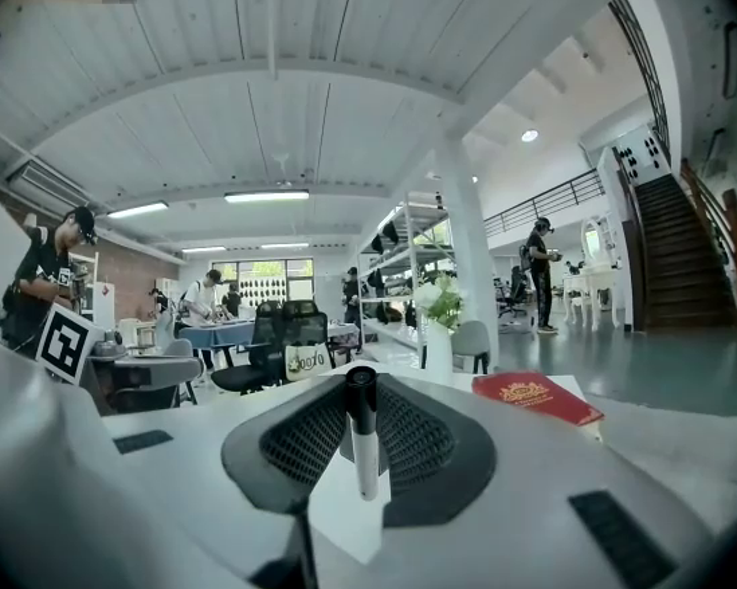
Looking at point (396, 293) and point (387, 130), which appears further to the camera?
point (396, 293)

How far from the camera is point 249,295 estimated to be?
4201mm

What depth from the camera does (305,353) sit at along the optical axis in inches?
62.38

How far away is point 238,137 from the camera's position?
162.1 centimetres

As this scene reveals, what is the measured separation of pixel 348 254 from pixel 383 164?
8.435 ft

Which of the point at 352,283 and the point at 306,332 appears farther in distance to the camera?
the point at 352,283

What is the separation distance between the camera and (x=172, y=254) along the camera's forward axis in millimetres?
3820

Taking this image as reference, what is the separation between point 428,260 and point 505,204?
6.448m

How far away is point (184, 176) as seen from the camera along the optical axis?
1946 mm

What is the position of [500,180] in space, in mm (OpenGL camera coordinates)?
(4854, 4058, -6024)

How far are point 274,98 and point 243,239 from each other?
3.531 m

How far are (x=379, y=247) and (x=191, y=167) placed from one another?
2.748 m

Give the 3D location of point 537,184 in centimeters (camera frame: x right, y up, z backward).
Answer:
(546.9, 338.7, -488.2)

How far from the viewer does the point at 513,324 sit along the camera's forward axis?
3.610 metres

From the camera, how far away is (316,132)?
5.906 feet

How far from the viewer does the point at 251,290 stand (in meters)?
4.217

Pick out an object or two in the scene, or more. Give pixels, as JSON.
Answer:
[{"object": "pen", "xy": [361, 438]}]

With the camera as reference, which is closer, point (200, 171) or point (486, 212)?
point (200, 171)
